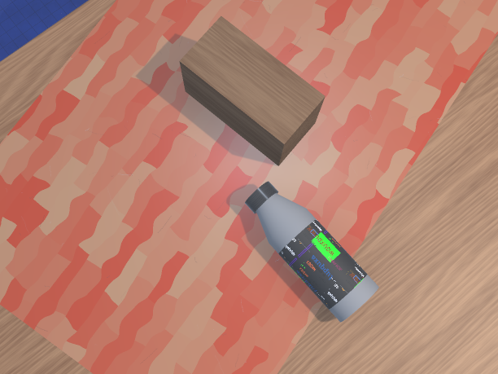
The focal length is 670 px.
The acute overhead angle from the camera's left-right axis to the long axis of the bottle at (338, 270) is 48°.
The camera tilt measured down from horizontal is 77°.
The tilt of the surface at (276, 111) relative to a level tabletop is 0°.
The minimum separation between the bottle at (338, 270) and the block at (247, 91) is 23 millimeters.
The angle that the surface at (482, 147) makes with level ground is 0°.
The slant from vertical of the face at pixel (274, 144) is 0°.
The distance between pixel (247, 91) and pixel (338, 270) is 174 millimeters.
